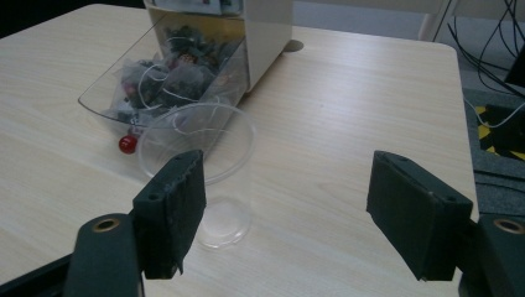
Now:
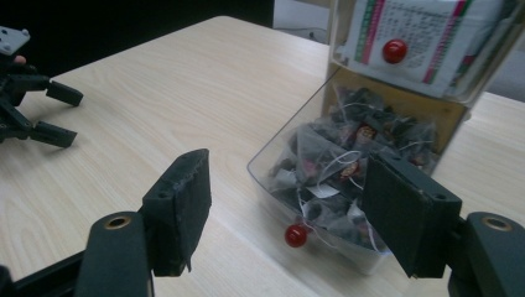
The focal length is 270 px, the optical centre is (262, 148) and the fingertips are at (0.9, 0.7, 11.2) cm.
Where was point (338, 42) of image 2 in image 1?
out of view
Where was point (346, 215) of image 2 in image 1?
[162, 116]
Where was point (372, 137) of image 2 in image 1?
[193, 62]
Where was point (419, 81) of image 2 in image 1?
[201, 3]
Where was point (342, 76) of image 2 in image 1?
[167, 19]
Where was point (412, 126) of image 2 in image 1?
[224, 48]
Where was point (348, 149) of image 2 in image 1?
[169, 72]
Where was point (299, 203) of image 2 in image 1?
[132, 121]
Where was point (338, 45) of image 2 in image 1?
out of view
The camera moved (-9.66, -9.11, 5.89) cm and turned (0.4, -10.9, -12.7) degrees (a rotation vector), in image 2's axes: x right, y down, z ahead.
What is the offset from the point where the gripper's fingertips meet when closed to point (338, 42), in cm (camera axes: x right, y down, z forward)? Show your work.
Match in image 1: out of view, so can't triangulate
Estimated depth ≈ 23.7 cm
Right of the camera = (x - centre x) · depth / focal length = (338 - 262) · 23.7 / 270 = 6.7 cm
Down from the camera = (y - centre y) · depth / focal length = (42 - 148) · 23.7 / 270 = -9.3 cm
Offset = (right, down, depth) - fingertips = (6.7, -9.3, 23.7) - (0.9, 0.7, 11.2) = (5.8, -10.0, 12.5) cm
Is that point where the fingertips would close? no
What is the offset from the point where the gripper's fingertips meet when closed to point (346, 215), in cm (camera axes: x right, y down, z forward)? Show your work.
Match in image 1: (162, 116)
Lens distortion: small
With the camera's turn undone = (162, 116) rotated by (-0.4, 10.9, 12.7) degrees = (226, 105)
Disparity in x = 226 - 346 = -120 px
Pixels from centre = 226 - 262 = -36 px
Depth = (focal length · move right - pixels from centre · move ahead) / disparity = (270 · (-9.66) - (-36) · 5.89) / (-120) = (-2608.2 - (-212.04)) / (-120) = -2396.16 / (-120) = 20.0 cm
Right of the camera = (x - centre x) · depth / focal length = (346 - 262) · 20.0 / 270 = 6.2 cm
Down from the camera = (y - centre y) · depth / focal length = (215 - 148) · 20.0 / 270 = 5.0 cm
Offset = (right, down, depth) - fingertips = (6.2, 5.0, 20.0) - (0.9, 0.7, 11.2) = (5.3, 4.3, 8.8) cm
Is that point where the fingertips would close? no
